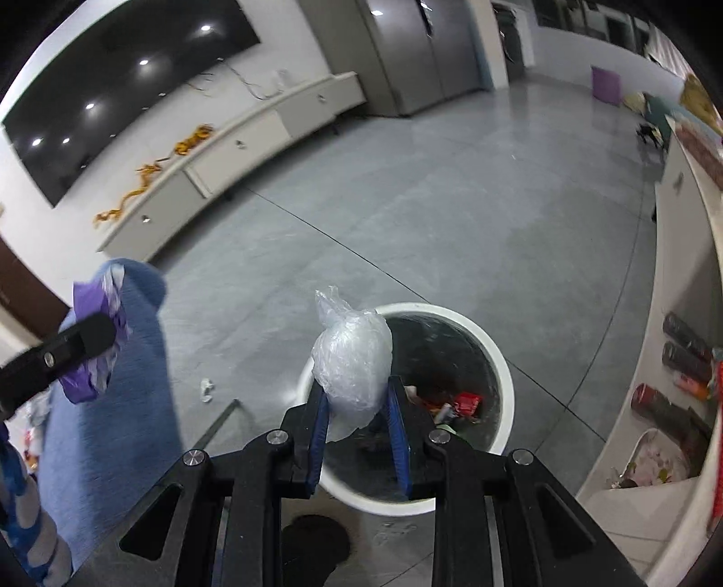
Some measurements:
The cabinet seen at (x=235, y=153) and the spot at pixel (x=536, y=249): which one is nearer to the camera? the spot at pixel (x=536, y=249)
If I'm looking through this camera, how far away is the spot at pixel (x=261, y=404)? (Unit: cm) 63.6 centimeters
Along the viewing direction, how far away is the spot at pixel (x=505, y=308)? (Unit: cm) 57.0 centimeters
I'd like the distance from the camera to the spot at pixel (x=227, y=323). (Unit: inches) 33.1 inches
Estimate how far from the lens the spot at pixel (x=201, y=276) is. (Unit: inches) 42.1 inches
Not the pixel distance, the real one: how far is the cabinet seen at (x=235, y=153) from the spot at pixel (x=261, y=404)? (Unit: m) 1.292 meters
